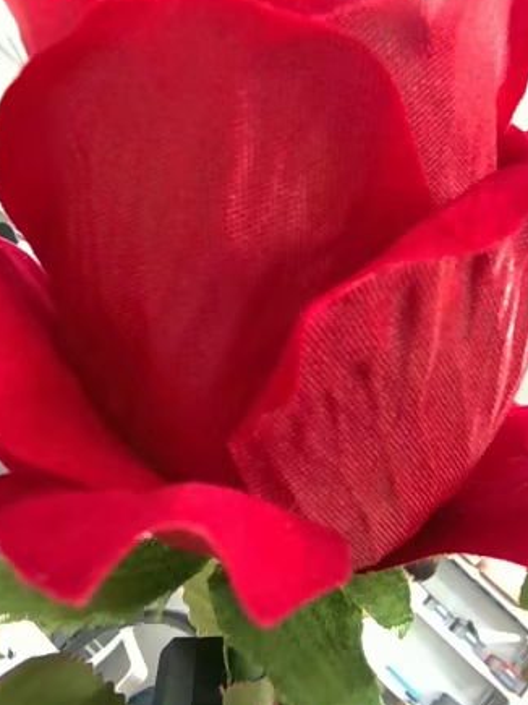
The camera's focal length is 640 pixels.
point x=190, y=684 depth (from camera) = 4 inches
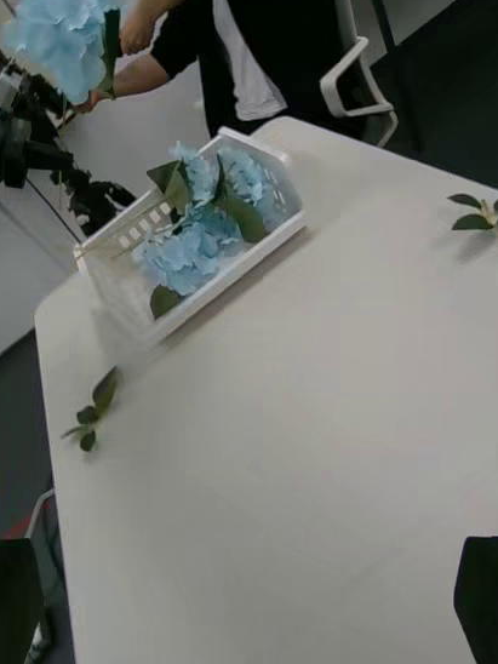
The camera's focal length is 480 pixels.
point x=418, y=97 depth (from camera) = 89 inches
